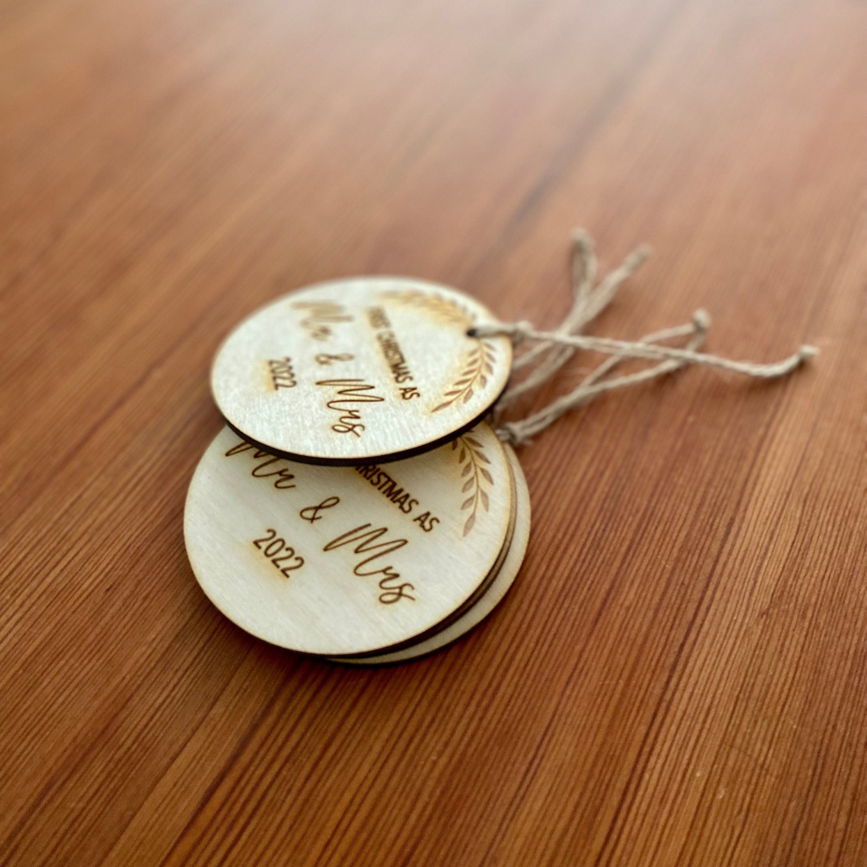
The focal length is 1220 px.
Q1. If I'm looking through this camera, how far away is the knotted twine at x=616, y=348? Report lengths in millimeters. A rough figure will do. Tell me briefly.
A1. Looks like 323 mm.

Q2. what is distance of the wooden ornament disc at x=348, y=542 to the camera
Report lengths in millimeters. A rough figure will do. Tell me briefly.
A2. Estimated at 284 mm.

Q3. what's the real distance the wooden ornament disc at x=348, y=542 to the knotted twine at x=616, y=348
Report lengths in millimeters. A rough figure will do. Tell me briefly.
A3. Around 92 mm.

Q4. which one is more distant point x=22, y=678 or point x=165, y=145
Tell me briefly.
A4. point x=165, y=145

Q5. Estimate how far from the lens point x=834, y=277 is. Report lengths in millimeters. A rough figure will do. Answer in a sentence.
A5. I'd say 339 mm.

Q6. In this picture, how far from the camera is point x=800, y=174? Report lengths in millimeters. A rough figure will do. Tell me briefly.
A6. Estimated at 362 mm.

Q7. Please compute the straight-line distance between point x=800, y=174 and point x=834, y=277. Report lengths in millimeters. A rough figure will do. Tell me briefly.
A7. About 41 mm.

